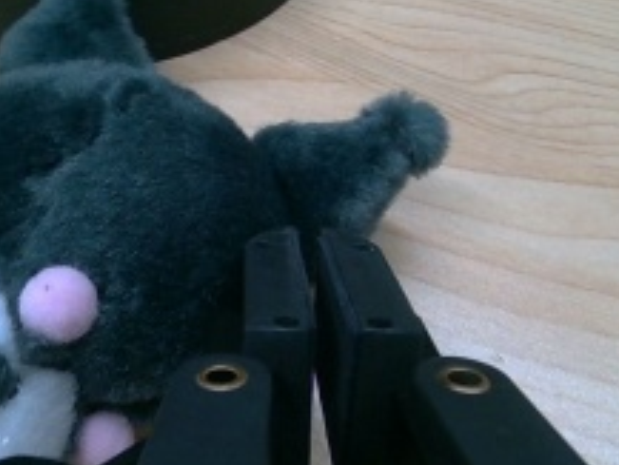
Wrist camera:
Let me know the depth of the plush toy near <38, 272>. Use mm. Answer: 81 millimetres
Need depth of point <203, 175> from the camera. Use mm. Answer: 96 millimetres
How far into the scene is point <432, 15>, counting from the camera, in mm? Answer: 192 millimetres
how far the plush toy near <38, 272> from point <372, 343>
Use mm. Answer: 46 millimetres
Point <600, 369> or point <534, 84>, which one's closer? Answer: Point <600, 369>
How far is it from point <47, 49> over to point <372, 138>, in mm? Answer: 65 millimetres
